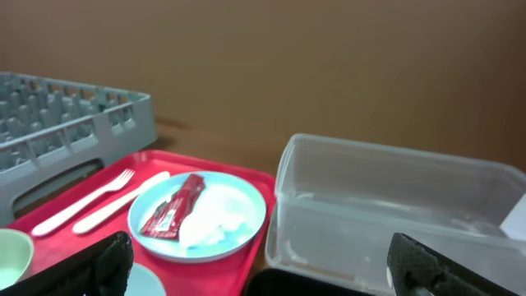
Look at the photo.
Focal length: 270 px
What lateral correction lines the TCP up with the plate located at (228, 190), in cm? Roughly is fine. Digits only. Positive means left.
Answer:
5
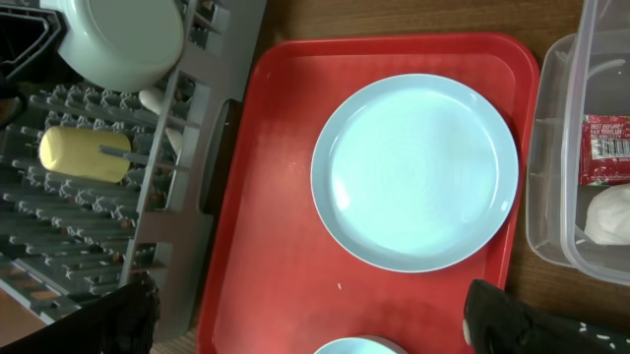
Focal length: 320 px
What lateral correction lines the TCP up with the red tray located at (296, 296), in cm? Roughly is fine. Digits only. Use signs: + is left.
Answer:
2
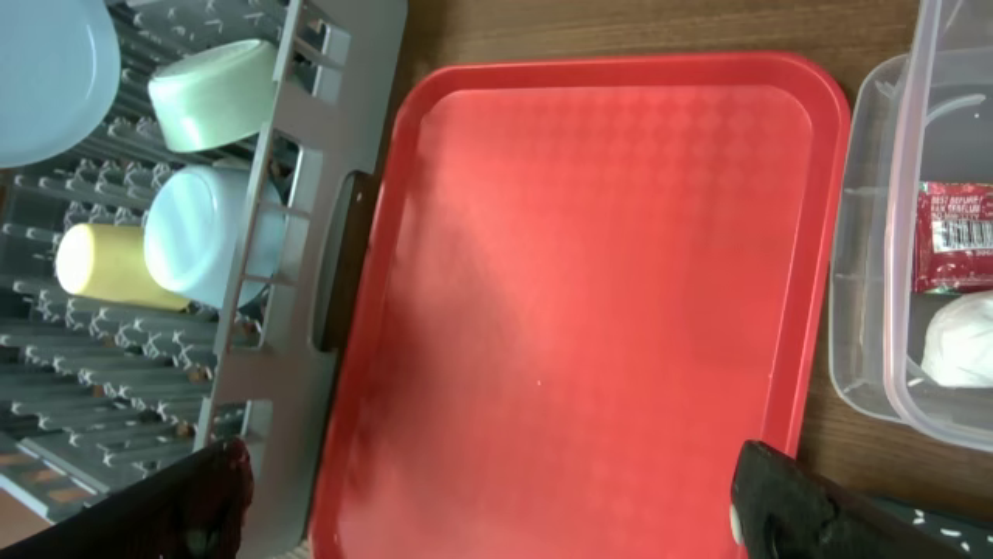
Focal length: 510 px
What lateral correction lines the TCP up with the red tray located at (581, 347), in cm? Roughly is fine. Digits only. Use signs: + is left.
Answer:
-6
